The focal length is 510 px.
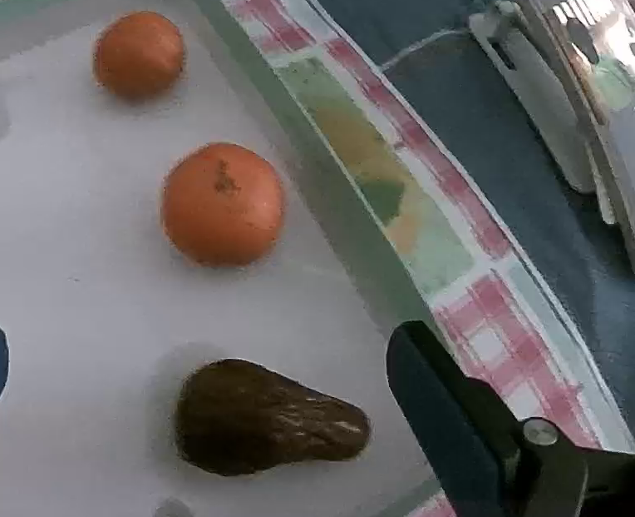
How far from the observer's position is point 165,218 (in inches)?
6.03

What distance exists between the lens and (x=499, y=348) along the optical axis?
18.4 centimetres

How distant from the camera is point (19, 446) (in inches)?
5.35

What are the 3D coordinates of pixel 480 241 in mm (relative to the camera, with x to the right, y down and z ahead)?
(66, -5, 199)

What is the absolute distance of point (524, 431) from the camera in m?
0.08

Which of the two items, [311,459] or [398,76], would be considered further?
[398,76]

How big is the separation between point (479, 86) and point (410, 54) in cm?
3.8

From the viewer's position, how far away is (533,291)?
0.641 ft

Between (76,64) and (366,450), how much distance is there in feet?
0.63

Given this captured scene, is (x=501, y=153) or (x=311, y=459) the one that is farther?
(x=501, y=153)

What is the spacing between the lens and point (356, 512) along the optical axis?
0.15 metres

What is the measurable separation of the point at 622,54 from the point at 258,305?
0.20m

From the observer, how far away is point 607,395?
18.4 cm

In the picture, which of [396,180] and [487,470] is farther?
[396,180]

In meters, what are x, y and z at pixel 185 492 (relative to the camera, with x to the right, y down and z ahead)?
(-0.037, 0.074, 0.144)

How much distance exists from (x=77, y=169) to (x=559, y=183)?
20.9 cm

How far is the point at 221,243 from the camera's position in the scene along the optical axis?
150mm
